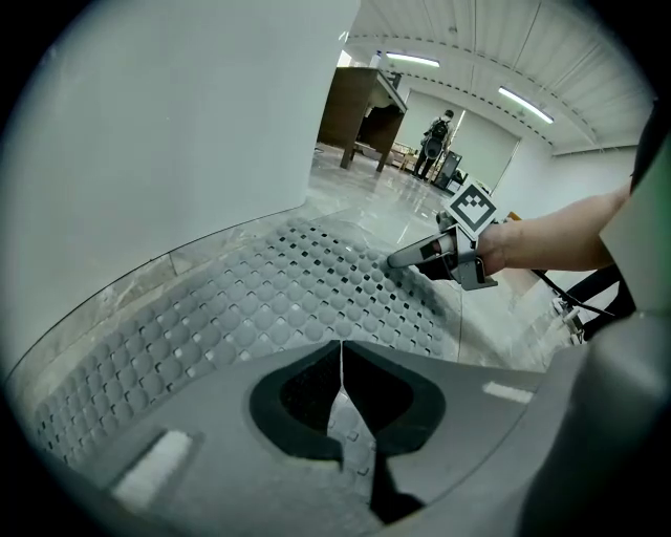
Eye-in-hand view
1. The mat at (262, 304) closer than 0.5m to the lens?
yes
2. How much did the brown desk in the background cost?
The photo doesn't show what the desk cost, so I can't tell.
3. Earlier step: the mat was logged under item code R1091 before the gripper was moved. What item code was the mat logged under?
R1091
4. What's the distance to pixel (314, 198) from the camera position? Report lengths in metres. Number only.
0.486
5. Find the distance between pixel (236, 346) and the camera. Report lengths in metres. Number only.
0.145
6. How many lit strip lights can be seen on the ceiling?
There are two lit strip lights on the ceiling.
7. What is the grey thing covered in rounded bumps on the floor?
A bumpy grey mat
